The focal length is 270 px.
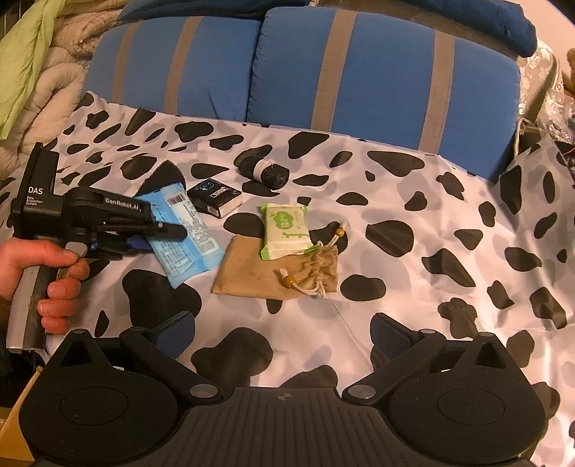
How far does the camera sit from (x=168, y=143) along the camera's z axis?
546 mm

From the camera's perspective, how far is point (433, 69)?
0.368m

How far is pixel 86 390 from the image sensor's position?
0.152 ft

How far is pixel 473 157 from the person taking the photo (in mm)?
413

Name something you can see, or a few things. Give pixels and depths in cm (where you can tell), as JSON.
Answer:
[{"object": "cow-print sheet", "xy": [431, 215], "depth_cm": 36.3}, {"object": "small black box", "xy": [215, 192], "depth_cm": 37.7}, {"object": "green tissue pack", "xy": [285, 230], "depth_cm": 32.6}, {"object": "tan drawstring pouch", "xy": [272, 272], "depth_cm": 29.4}, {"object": "white band", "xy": [262, 166]}]

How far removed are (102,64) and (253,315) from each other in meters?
0.848

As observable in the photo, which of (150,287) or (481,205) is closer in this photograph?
(150,287)

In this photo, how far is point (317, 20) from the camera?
40.6cm

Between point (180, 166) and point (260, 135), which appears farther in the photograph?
point (260, 135)

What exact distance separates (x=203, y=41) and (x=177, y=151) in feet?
1.003

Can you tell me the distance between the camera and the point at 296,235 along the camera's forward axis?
12.52 inches

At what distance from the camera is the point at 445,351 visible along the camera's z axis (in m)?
0.075

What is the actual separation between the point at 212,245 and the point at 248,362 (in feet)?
0.498

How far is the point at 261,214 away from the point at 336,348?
0.223m

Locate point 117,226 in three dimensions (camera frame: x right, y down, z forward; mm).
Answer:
(-156, -22, 218)

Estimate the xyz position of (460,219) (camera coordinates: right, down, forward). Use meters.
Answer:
(0.279, -0.048, 0.359)

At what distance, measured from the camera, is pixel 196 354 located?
0.226 metres

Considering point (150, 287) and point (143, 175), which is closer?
point (150, 287)
